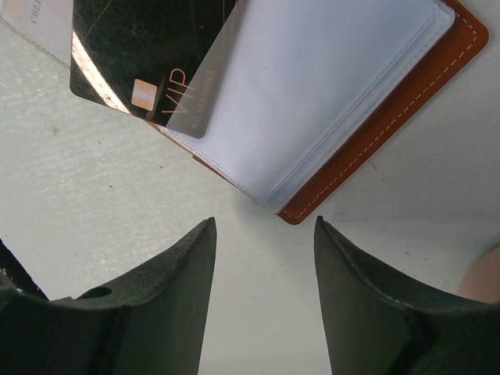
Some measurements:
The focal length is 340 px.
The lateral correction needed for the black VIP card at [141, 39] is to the left.
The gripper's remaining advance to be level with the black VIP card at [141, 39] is 3.5 centimeters.
